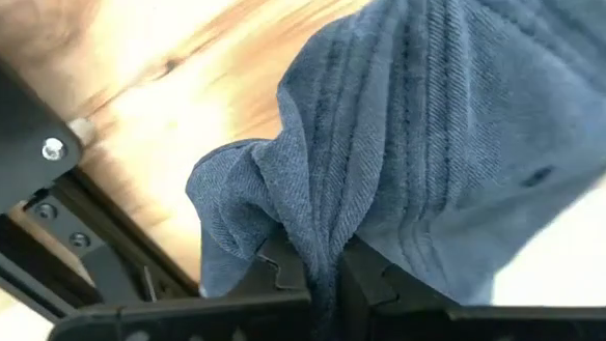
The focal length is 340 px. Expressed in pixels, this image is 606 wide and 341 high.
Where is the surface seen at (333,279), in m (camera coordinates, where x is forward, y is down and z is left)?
(0.082, 0.027, -0.007)

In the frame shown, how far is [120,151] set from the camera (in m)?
0.174

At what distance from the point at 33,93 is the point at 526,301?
34.2cm

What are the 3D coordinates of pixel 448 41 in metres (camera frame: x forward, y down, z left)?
(0.104, -0.039, -0.044)

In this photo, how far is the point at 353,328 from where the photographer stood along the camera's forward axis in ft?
0.232

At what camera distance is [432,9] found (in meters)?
0.107

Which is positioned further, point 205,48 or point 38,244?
point 38,244

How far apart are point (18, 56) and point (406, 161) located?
173 millimetres

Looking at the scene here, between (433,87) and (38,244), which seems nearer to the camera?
(433,87)

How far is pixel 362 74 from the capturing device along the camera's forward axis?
0.341 feet

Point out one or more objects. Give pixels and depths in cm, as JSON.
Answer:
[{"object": "blue denim hat", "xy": [430, 124], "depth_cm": 10.3}]

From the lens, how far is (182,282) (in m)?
0.215

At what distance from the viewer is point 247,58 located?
160mm

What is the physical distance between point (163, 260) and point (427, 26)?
191 millimetres

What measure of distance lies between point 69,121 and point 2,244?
0.251ft

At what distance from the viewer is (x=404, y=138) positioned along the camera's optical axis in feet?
0.341

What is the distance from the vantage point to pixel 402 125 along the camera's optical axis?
104mm

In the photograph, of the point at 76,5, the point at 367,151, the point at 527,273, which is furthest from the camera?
the point at 527,273
